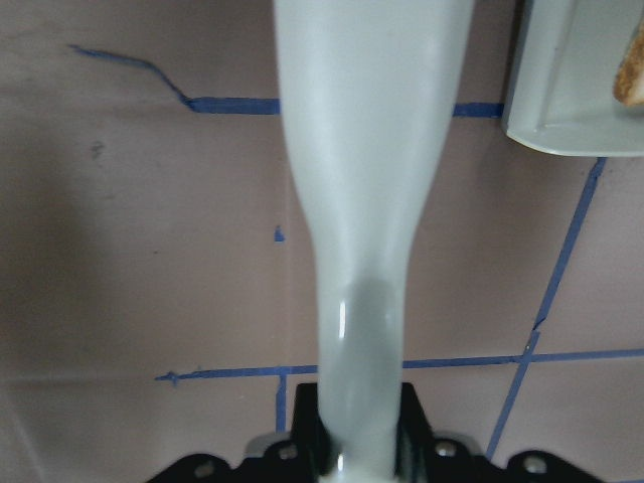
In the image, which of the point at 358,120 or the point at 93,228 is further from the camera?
the point at 93,228

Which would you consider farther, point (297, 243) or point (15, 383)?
point (15, 383)

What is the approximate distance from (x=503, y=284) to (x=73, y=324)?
1.103 feet

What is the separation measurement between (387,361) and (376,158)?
0.057 metres

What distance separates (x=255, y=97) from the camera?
0.275m

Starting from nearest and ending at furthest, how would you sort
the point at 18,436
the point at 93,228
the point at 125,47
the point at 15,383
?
1. the point at 125,47
2. the point at 93,228
3. the point at 15,383
4. the point at 18,436

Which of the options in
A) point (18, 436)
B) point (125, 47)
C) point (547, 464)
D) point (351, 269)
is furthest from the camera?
point (18, 436)

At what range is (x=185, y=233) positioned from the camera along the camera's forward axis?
0.316m

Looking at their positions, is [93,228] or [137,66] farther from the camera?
[93,228]

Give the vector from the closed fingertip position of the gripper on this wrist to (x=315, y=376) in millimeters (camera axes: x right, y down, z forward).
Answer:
(-20, 60, 249)

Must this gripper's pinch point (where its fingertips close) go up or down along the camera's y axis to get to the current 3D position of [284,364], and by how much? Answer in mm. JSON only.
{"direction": "down", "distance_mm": 46}

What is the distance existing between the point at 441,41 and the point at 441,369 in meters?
0.368

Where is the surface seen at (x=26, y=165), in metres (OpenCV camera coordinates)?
(-0.176, -0.046, 0.275)

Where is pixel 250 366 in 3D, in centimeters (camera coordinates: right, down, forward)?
(-6.2, 10.3, 39.1)

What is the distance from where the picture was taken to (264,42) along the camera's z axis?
0.853ft

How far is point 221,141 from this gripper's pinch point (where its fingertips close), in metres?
0.189

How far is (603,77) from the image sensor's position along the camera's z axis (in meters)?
0.302

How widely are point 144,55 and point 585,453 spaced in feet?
2.013

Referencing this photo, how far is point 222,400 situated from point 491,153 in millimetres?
298

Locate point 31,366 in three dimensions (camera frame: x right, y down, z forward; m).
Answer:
(-0.224, 0.094, 0.356)

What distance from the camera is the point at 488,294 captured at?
390mm

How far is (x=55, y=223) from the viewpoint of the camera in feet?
0.977

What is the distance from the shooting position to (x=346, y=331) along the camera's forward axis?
13.2 cm

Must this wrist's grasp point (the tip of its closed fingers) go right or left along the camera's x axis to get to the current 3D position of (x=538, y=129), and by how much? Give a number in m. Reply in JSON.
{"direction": "right", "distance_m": 0.131}

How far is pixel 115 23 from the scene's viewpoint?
0.243 m

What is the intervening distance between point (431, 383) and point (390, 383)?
0.329 m

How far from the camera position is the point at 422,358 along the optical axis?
1.377 ft
